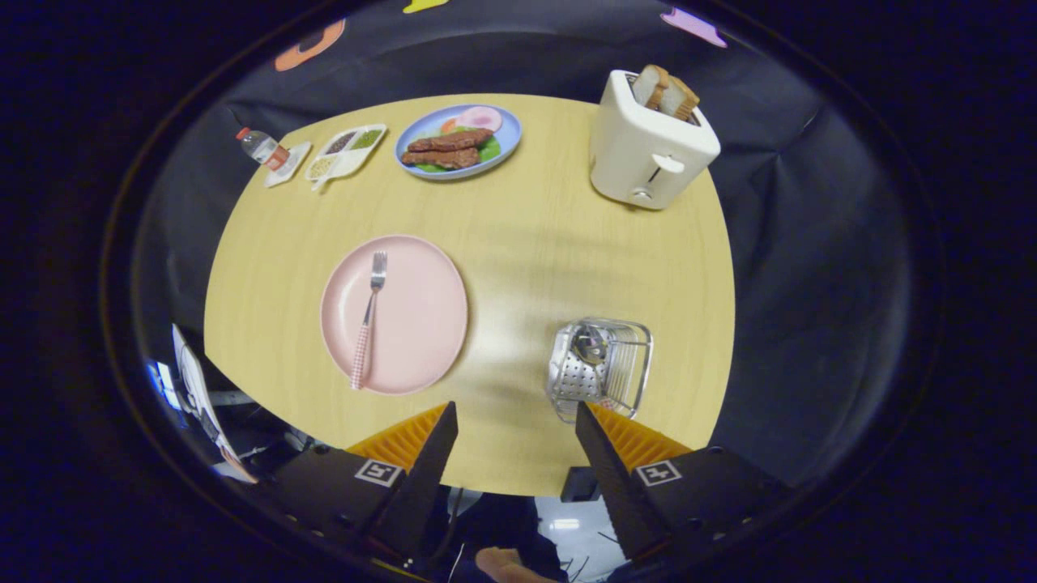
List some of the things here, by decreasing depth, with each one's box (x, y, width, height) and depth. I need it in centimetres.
1. blue oval plate: [395, 104, 127, 77], 34.7 cm
2. white divided sauce tray: [305, 124, 81, 57], 33.0 cm
3. brown grilled meat: [401, 147, 79, 22], 30.8 cm
4. brown grilled meat: [408, 129, 85, 23], 30.4 cm
5. fork: [350, 251, 37, 138], 30.1 cm
6. pink plate: [321, 235, 146, 160], 29.4 cm
7. metal wire basket: [546, 317, 107, 106], 28.6 cm
8. metal spoon: [570, 325, 38, 41], 25.5 cm
9. white toaster: [591, 70, 129, 139], 22.6 cm

